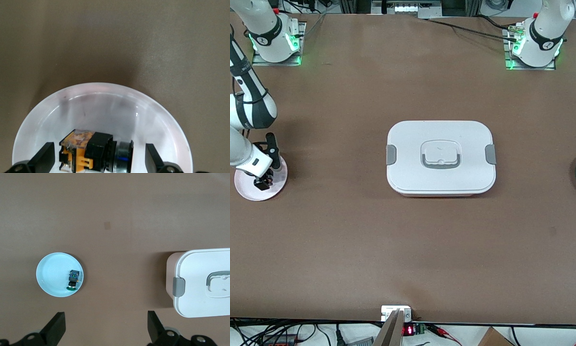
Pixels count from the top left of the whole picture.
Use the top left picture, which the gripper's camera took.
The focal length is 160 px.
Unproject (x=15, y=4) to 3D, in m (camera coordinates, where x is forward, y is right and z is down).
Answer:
(0.156, -0.101, -0.083)

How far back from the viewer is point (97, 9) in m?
0.154

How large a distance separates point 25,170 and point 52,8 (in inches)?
5.74

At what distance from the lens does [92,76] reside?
163mm

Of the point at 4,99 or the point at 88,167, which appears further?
the point at 4,99

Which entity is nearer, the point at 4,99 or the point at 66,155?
the point at 66,155

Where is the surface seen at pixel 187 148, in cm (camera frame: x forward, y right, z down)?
(15.1, 7.1, 6.0)

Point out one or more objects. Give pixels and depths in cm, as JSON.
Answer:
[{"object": "orange switch", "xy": [96, 154], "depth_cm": 13.5}]

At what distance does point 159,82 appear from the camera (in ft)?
0.530

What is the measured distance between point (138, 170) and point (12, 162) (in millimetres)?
135

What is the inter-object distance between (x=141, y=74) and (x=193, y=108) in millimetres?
65

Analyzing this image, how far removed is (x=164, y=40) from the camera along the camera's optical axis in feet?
0.511

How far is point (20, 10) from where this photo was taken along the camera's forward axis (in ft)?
0.514

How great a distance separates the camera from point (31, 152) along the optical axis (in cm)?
16.9

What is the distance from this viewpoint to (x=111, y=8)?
154 mm

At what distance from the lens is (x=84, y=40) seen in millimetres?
158

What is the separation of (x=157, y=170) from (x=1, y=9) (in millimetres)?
209
